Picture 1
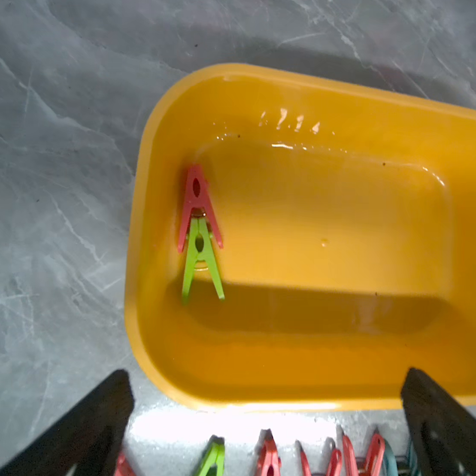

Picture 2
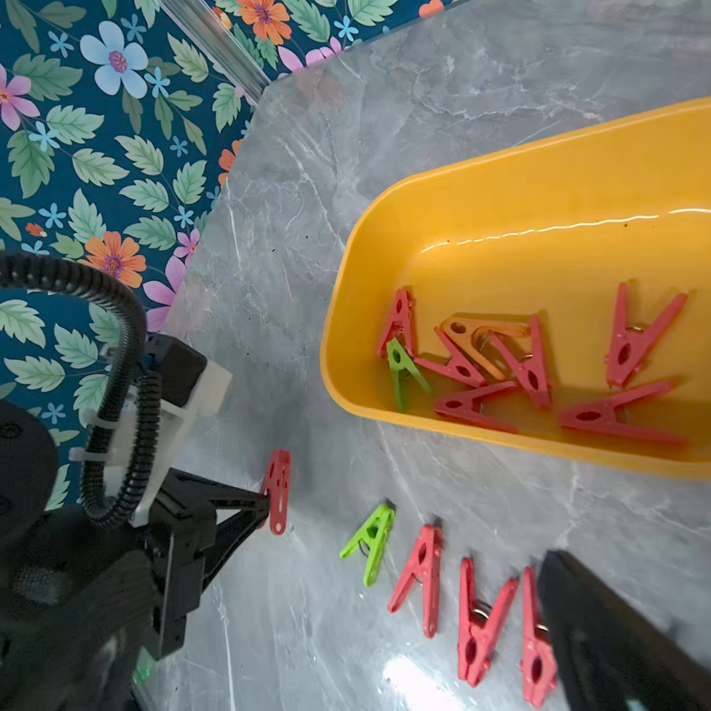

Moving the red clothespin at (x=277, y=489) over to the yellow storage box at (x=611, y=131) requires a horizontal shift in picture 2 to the right.
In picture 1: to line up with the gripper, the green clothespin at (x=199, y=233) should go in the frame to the right.
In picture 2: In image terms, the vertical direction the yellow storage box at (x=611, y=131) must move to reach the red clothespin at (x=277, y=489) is down.
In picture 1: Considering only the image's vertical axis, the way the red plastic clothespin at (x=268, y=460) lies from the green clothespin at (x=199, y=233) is down.
